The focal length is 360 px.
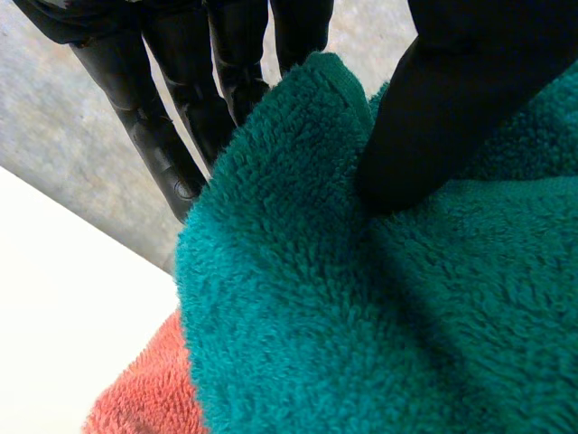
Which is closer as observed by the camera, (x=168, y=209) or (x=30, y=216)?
(x=30, y=216)

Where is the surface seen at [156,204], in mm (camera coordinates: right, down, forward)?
(-199, -23, 529)

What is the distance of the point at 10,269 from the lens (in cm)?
45.5

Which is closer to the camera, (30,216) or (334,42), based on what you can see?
(30,216)

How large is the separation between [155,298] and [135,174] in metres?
0.181

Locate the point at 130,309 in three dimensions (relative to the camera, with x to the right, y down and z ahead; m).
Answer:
(-0.225, 0.126, 0.497)

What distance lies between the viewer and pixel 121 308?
1.628 ft

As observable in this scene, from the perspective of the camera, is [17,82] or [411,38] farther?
[411,38]

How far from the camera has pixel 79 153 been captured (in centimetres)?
49.3

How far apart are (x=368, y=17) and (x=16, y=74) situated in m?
0.492

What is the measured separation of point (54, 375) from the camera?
508 millimetres

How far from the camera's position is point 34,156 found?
48.3 centimetres

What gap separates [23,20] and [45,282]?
33.8 centimetres

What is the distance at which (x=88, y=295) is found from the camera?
48.5 centimetres

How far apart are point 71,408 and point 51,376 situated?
6.0cm

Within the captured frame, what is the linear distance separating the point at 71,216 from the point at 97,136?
11.6 cm

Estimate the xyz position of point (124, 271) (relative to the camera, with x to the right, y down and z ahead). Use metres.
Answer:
(-0.231, 0.072, 0.492)

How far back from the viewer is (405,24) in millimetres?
542

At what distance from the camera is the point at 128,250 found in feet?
1.699

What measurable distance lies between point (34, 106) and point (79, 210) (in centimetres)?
14.8

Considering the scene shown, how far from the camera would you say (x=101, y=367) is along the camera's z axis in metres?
0.510
